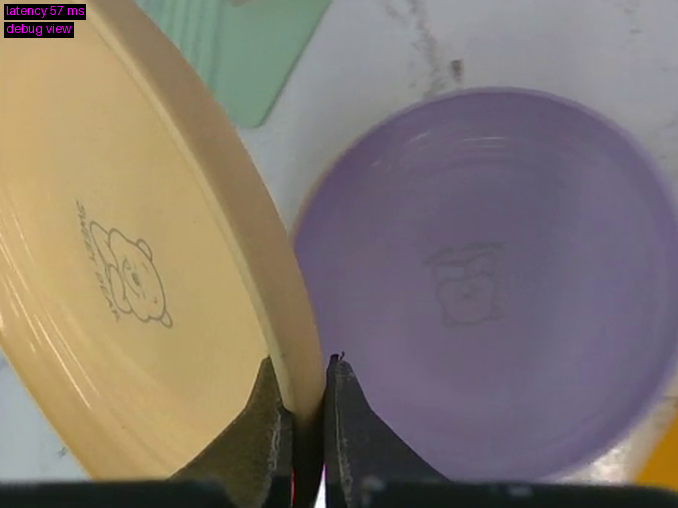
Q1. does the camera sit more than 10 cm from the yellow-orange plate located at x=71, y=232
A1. Yes.

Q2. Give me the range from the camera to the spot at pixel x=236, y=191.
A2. Approx. 10.3 cm.

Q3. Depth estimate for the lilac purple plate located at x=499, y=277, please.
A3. Approx. 31.2 cm.

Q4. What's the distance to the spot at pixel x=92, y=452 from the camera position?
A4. Approx. 22.1 cm.

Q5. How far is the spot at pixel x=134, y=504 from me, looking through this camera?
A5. Approx. 3.2 cm.

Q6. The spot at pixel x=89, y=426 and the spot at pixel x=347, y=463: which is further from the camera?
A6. The spot at pixel x=89, y=426.

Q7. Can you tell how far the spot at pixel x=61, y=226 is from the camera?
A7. Approx. 19.9 cm.

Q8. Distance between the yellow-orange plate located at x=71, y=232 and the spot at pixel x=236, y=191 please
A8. Approx. 12.0 cm.

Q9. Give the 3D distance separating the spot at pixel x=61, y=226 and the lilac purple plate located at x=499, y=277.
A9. Approx. 21.6 cm.

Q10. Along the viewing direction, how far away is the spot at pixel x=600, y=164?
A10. Approx. 28.6 cm.

